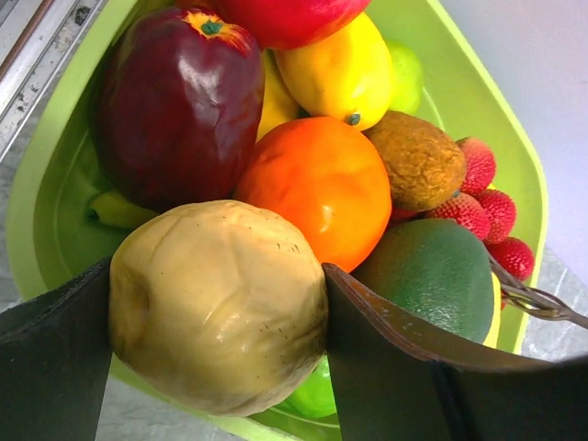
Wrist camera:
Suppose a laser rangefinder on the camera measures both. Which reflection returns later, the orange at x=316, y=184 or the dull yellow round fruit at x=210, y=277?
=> The orange.
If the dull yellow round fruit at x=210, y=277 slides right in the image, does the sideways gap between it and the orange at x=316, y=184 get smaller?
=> Yes.
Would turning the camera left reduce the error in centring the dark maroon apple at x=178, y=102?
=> Yes.
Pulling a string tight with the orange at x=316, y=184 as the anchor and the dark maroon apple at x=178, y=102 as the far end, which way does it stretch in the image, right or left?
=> Left.
